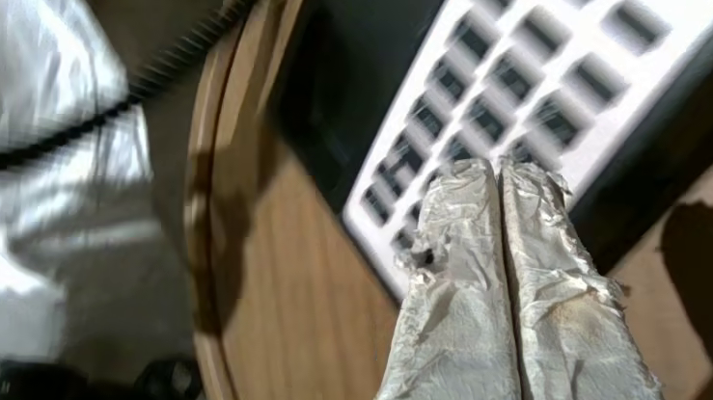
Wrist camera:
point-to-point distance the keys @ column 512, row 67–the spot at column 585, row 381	113 millimetres
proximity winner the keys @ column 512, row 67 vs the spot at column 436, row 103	the keys @ column 512, row 67
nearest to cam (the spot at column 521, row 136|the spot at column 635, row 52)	the spot at column 635, row 52
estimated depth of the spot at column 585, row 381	75 millimetres
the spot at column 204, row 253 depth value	379 millimetres
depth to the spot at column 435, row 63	194 millimetres
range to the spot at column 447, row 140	193 millimetres
